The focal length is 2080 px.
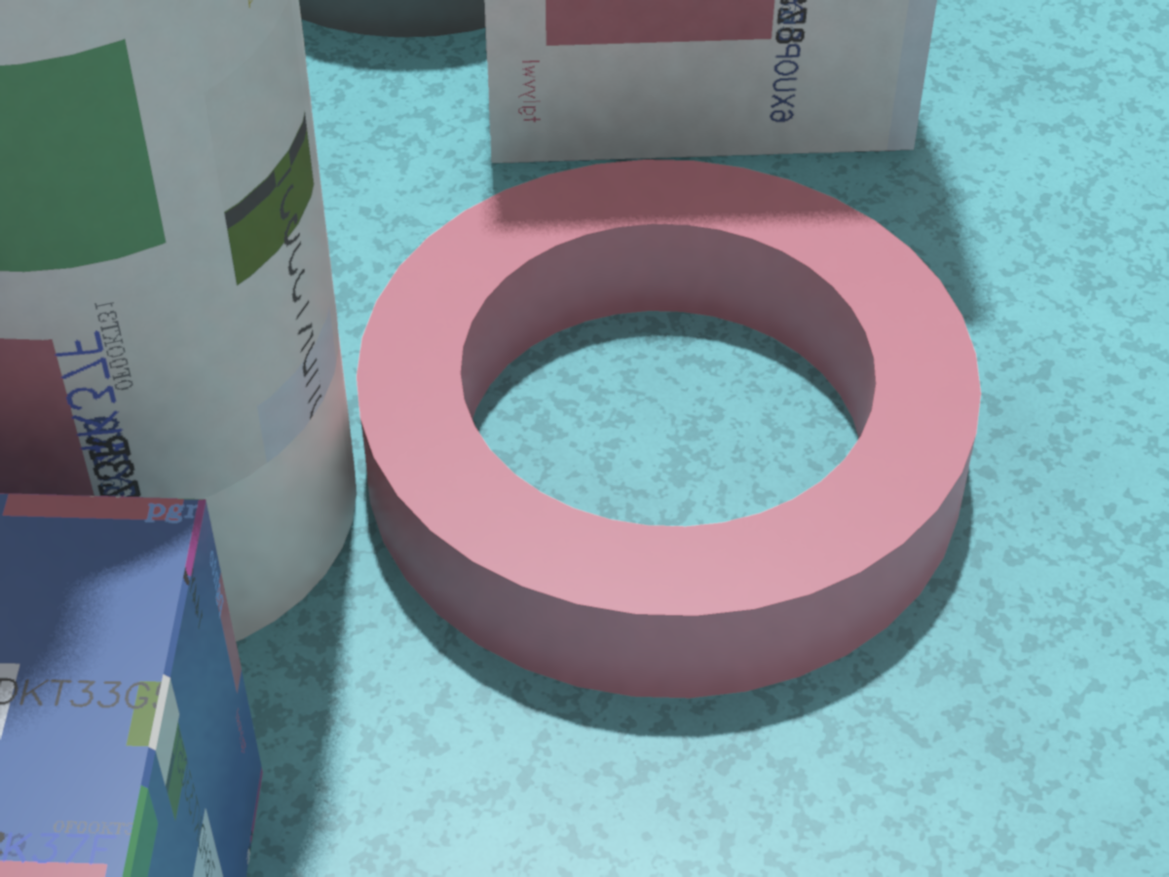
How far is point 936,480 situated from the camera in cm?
36.3

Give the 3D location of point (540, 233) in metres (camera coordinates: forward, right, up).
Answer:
(0.405, -0.009, 0.040)

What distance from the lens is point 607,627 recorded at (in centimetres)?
34.9

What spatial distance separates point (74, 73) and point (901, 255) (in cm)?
18.2

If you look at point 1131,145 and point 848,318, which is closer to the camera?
point 848,318

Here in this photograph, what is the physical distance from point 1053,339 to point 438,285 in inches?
4.92

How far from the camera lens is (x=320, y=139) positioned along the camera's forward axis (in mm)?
460

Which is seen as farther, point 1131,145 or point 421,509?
point 1131,145

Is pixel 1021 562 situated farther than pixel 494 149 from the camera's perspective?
No

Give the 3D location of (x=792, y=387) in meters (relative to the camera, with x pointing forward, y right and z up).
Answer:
(0.411, 0.041, 0.010)

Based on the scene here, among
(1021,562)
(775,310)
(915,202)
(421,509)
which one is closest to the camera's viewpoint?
(421,509)

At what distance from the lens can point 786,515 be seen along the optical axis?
35.8 centimetres

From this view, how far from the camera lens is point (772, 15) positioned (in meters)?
0.427

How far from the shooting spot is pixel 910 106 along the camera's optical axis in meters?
0.448

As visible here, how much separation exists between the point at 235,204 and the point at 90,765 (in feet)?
0.280

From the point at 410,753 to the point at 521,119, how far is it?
0.500ft

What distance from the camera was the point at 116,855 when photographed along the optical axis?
0.258 m

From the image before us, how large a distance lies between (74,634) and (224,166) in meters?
0.070

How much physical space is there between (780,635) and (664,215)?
0.096 meters

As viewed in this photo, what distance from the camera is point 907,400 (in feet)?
1.234

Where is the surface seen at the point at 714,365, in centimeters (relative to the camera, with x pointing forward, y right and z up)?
(41.5, 2.6, 1.4)

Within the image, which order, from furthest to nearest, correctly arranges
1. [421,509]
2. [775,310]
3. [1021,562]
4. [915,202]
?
[915,202] > [775,310] > [1021,562] > [421,509]

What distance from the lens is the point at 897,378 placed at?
14.94 inches
